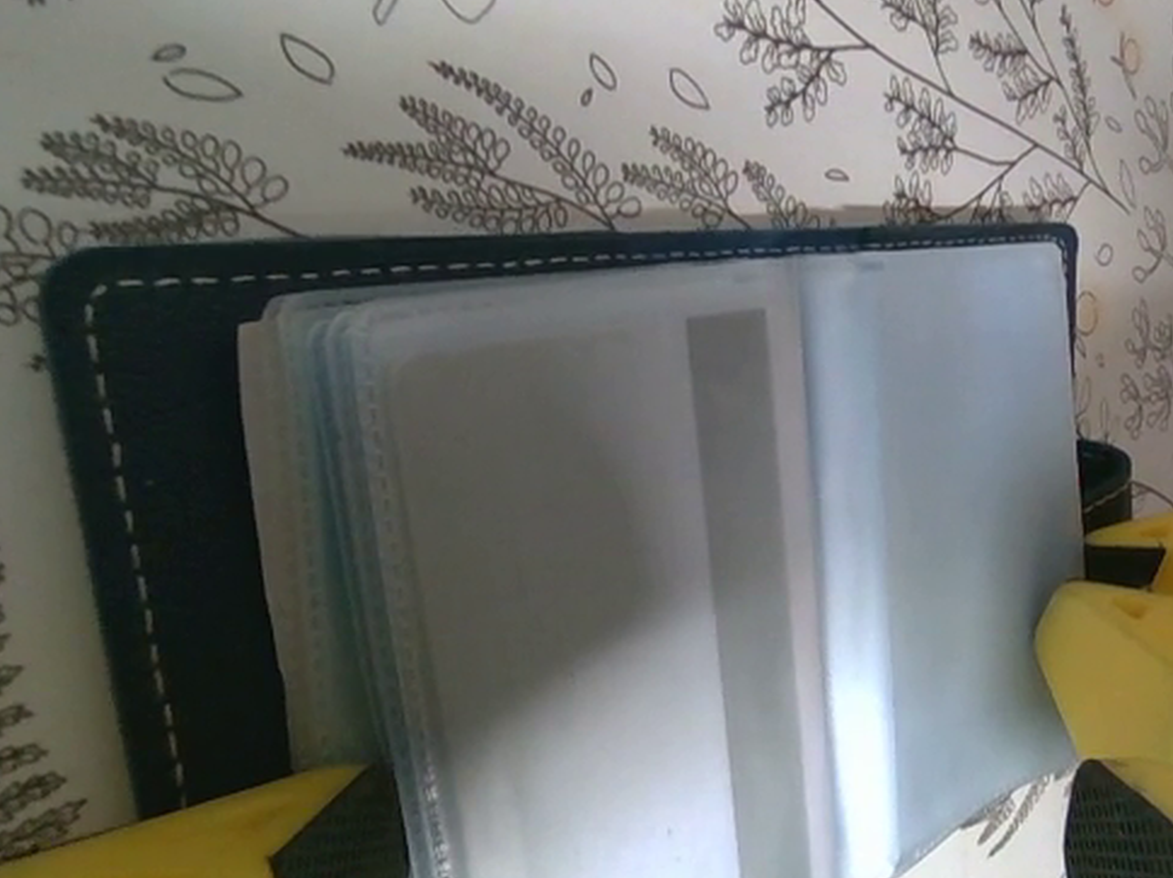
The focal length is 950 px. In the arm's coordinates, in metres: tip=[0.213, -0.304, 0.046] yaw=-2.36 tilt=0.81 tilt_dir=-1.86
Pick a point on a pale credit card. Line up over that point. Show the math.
Pale credit card: at (564, 654)
Going straight down, the gripper lands at: (632, 755)
Error right in the image ~ -0.009 m
Error up in the image ~ 0.014 m
Image right, in the arm's axes = (cos(yaw), sin(yaw)) = (cos(-2.36), sin(-2.36)) = (-0.710, -0.704)
Image up, in the arm's axes = (-sin(yaw), cos(yaw)) = (0.704, -0.710)
Move = error right * image right + error up * image up = -0.009 * (-0.710, -0.704) + 0.014 * (0.704, -0.710) = (0.016, -0.004) m
New position = tip + move = (0.213, -0.304) + (0.016, -0.004) = (0.229, -0.308) m
Length of the move = sqrt(0.016**2 + (-0.004)**2) = 0.016 m
Lined up before moving (within 0.02 m)? 0.016 < 0.02, so yes
